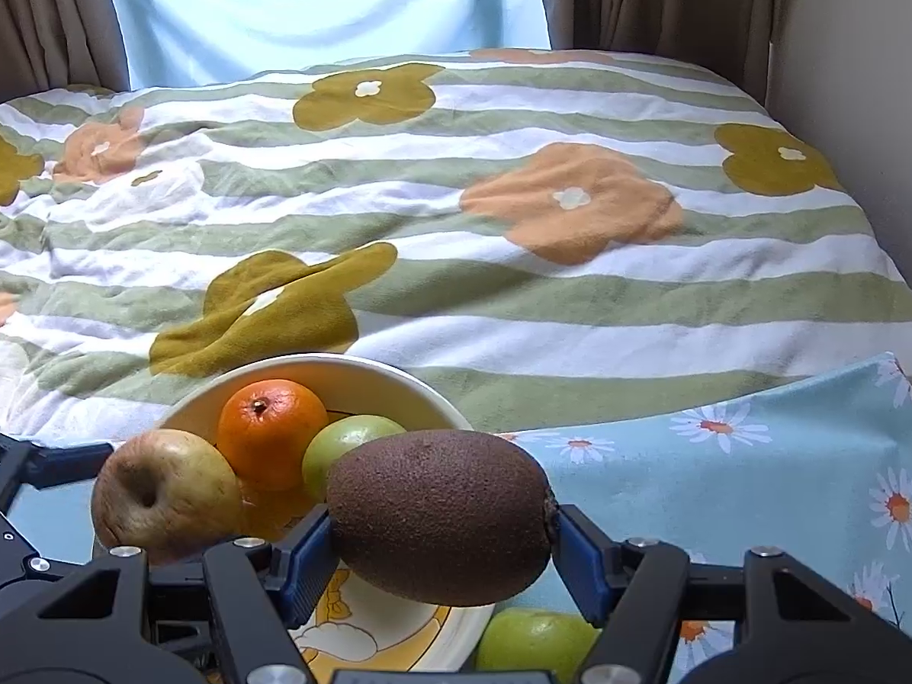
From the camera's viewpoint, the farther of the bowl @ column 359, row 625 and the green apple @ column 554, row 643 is the bowl.
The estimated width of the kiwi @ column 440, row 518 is 5.2cm.
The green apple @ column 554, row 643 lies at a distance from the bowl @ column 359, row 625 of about 9.3cm.
